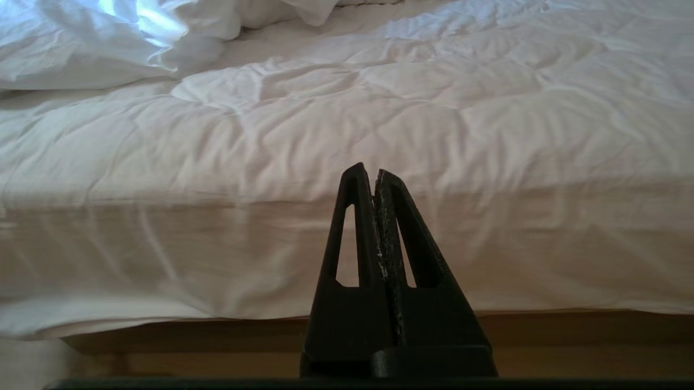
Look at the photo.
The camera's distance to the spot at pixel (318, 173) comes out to 0.386 m.
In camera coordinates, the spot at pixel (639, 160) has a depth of 0.365 m.
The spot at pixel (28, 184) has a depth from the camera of 0.405 m.
